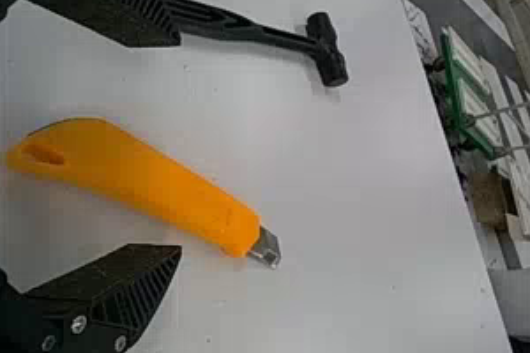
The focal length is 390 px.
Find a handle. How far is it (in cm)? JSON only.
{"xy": [80, 152], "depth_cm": 16.3}
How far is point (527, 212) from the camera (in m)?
2.773
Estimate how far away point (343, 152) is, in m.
0.345
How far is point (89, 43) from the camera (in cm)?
20.5
